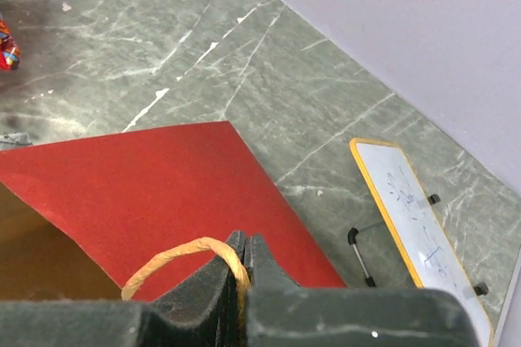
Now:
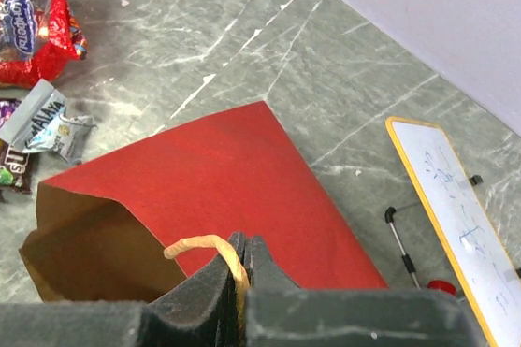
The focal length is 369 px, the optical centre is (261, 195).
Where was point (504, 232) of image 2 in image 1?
[461, 249]
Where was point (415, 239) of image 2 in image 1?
[378, 261]
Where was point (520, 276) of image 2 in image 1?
[477, 293]
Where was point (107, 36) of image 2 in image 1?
[45, 43]
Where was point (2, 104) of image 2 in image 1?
out of view
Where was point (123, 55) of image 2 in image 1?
[64, 65]
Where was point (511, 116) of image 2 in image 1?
[463, 135]
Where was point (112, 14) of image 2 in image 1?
[52, 19]
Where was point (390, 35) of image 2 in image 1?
[348, 52]
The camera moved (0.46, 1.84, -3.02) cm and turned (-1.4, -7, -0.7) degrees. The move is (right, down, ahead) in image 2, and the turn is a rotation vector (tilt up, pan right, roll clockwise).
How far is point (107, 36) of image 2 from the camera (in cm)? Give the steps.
Same point in image 1: (45, 43)
Lens distortion: small
With the camera's turn undone = (45, 43) rotated by (1.4, 7, 0.7) degrees = (102, 40)
Parallax in x = 102 - 107 = -5 px, too small to triangulate
Estimated depth ≈ 53.5 cm
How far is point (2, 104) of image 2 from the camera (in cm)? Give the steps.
Same point in image 1: out of view, so can't triangulate
Estimated depth ≈ 44.6 cm
